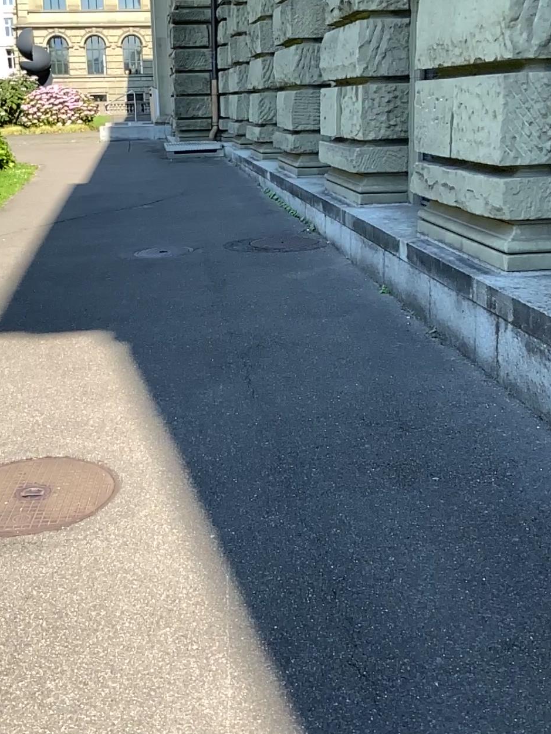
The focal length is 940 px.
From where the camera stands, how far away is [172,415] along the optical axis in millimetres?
4365

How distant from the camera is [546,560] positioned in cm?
296

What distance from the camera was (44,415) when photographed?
4489 mm

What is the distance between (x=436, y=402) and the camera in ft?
14.3

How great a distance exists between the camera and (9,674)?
8.29 ft

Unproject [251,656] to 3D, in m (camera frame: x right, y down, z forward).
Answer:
(-0.07, 0.77, 2.57)

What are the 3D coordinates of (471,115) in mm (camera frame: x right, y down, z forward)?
(1028, -1316, 4864)

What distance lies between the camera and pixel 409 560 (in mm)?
3000

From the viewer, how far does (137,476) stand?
3.72 meters

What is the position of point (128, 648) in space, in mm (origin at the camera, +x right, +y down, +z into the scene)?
(-405, 769, 2627)

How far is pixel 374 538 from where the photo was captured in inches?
124

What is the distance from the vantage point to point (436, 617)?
2.69m
